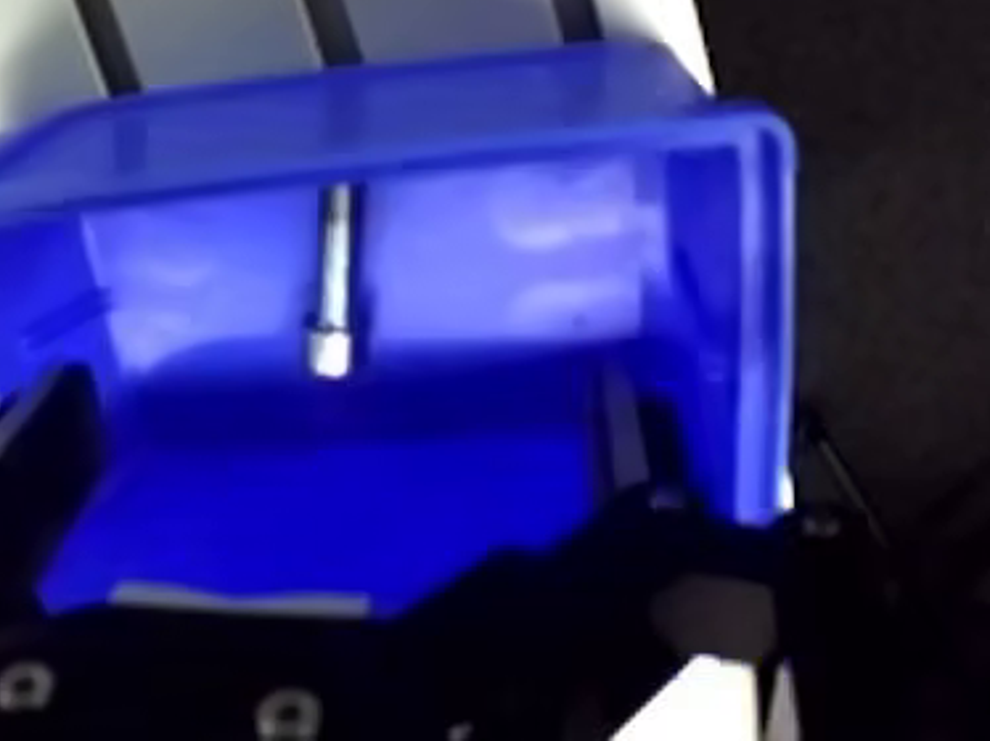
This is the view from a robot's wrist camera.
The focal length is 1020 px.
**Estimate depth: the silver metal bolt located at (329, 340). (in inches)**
8.8 inches.

